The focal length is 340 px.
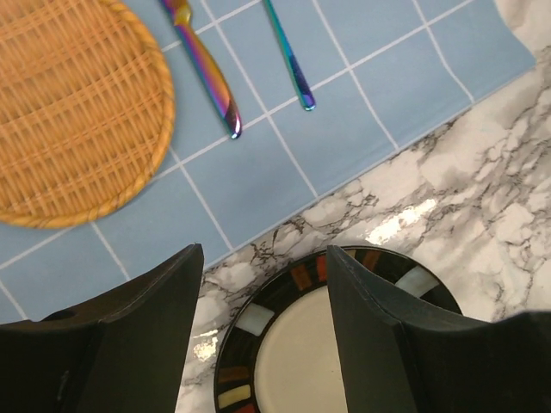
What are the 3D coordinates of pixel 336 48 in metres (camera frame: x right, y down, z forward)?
(0.049, -0.137, 0.283)

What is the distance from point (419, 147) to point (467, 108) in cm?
5.4

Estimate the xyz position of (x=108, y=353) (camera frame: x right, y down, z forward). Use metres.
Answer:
(-0.035, 0.029, 0.068)

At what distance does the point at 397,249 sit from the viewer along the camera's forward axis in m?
0.30

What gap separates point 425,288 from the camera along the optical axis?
0.29m

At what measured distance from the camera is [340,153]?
0.940 ft

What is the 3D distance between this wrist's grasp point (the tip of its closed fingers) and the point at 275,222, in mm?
133

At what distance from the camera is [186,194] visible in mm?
272

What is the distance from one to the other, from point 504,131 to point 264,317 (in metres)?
0.28

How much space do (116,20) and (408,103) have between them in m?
0.24

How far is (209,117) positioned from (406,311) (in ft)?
0.77

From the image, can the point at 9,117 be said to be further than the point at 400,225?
No

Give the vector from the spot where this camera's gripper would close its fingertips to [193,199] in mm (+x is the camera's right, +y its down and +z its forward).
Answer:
(-62, -28, 124)

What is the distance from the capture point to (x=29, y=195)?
0.788 feet

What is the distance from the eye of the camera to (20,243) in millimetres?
256

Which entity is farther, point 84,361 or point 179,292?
point 179,292

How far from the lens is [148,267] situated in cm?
27.0

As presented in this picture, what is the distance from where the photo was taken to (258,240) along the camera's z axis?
0.29 m

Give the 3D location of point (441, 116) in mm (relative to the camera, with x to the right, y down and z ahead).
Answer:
(145, -83, 297)

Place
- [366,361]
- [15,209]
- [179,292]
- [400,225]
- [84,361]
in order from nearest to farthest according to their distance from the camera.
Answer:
[84,361]
[366,361]
[179,292]
[15,209]
[400,225]

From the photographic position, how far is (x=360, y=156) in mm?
288

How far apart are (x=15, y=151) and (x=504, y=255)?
16.78 inches

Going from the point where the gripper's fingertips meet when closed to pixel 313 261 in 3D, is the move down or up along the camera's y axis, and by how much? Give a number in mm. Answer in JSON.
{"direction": "down", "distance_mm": 21}

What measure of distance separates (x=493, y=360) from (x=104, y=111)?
27.7cm

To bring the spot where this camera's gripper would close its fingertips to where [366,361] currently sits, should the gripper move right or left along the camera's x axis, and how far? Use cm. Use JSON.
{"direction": "right", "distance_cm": 2.9}

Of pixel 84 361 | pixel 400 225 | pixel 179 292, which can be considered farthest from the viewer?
pixel 400 225

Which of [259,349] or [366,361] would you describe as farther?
[259,349]
